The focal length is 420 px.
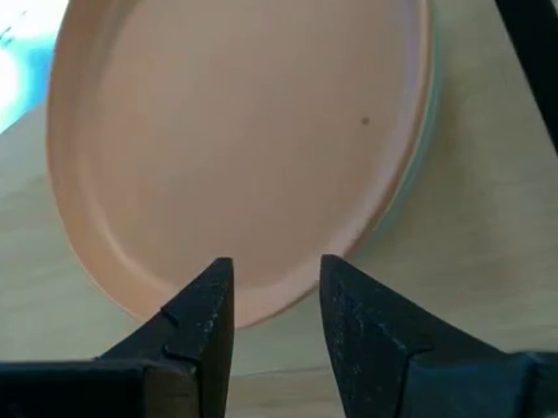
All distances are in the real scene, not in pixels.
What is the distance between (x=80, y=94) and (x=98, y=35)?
0.031 meters

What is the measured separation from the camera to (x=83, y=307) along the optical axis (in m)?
0.255

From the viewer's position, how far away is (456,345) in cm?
6.5

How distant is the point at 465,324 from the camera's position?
15.5cm

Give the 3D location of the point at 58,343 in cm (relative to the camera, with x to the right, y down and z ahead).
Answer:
(-14.9, 9.2, 26.9)

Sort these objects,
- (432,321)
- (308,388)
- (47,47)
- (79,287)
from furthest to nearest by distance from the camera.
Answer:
(47,47), (308,388), (79,287), (432,321)

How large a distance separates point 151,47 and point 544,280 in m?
0.186

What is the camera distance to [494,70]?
0.494 ft

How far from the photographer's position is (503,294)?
150 mm

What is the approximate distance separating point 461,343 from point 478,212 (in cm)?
9.9

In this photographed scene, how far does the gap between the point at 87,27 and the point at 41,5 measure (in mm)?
2290

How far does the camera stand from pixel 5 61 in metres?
2.136

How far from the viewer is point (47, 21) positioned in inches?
76.65

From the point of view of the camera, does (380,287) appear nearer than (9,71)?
Yes

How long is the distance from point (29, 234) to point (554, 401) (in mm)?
318

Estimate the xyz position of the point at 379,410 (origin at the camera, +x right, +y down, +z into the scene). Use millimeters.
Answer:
(17, 34, 73)

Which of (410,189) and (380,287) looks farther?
(410,189)

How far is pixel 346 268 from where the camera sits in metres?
0.097

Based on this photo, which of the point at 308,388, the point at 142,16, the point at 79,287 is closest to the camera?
the point at 142,16

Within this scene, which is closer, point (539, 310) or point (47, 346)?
point (539, 310)

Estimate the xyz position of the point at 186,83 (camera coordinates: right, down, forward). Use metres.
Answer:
(-0.043, -0.058, 0.189)

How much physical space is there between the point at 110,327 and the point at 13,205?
131mm

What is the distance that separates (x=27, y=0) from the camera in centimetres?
203.4
